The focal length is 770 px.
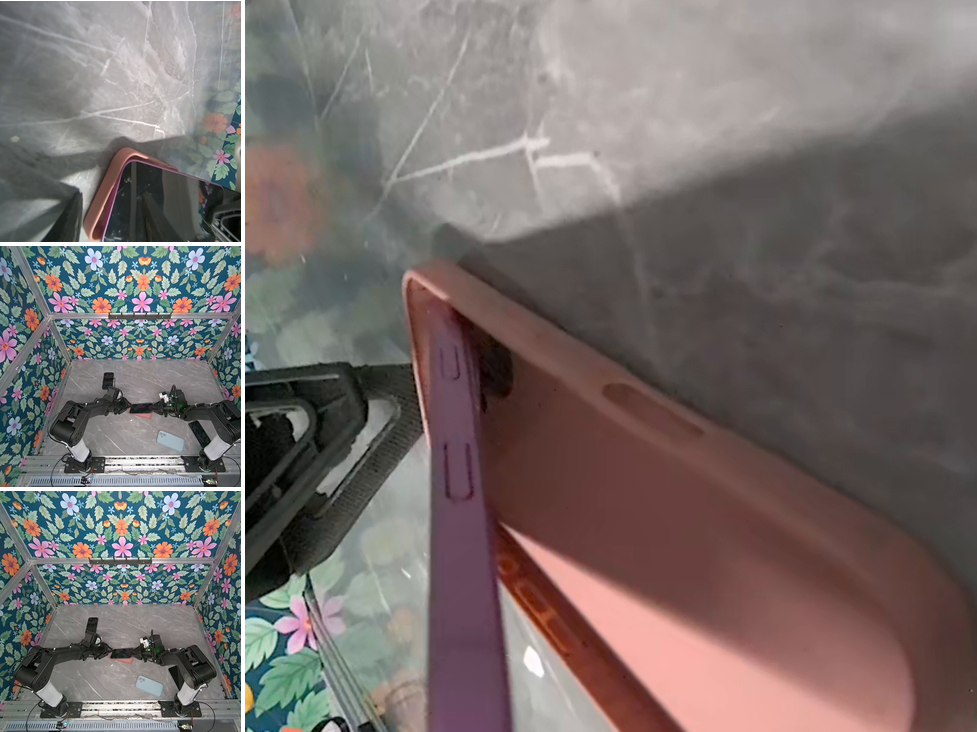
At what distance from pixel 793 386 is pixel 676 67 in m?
0.04

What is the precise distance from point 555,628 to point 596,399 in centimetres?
6.9

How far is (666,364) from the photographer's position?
0.433 ft

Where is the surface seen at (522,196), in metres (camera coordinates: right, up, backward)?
(-0.019, 0.032, -0.158)

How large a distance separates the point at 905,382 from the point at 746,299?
25mm

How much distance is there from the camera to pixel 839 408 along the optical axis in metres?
0.10

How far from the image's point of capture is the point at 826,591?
11.0cm

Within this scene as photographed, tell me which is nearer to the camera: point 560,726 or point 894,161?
point 894,161

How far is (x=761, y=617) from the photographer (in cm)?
12.3

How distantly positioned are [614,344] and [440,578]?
2.59 inches

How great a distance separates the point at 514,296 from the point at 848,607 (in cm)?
9.4

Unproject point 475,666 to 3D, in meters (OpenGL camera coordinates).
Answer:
(-0.013, -0.028, -0.074)

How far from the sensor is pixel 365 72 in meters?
0.21

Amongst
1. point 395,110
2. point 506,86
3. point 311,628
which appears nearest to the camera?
point 506,86

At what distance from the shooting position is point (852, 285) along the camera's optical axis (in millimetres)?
99

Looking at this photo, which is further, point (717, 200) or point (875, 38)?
point (717, 200)

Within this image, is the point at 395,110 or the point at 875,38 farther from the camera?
the point at 395,110

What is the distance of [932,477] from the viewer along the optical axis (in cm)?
9.6

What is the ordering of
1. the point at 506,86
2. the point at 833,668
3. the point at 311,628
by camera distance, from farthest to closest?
the point at 311,628 > the point at 506,86 > the point at 833,668

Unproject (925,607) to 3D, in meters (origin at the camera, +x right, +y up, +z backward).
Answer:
(0.034, -0.025, -0.093)

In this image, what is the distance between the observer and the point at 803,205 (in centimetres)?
10.2

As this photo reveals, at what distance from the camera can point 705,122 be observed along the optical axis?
0.365 feet
